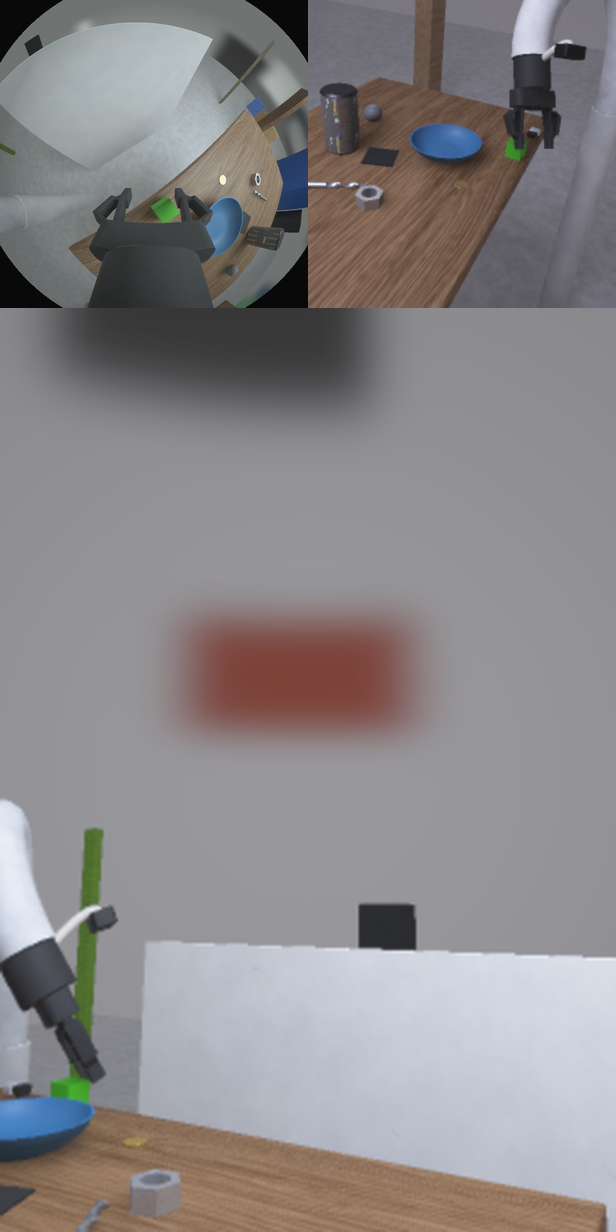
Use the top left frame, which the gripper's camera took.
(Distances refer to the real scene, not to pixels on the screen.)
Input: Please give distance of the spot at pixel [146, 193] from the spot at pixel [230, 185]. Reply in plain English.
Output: The distance separating the spot at pixel [146, 193] and the spot at pixel [230, 185] is roughly 78.1 cm.
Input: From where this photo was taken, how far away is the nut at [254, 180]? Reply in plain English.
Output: The nut at [254, 180] is at a depth of 23.6 cm.
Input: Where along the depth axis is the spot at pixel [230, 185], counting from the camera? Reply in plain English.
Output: From the look of it, the spot at pixel [230, 185] is 23.1 cm from the camera.
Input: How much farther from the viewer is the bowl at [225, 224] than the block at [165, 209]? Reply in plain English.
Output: The difference in camera distance, the bowl at [225, 224] minus the block at [165, 209], is 3.3 cm.
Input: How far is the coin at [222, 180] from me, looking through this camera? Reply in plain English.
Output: From the lens, the coin at [222, 180] is about 22.9 cm away.
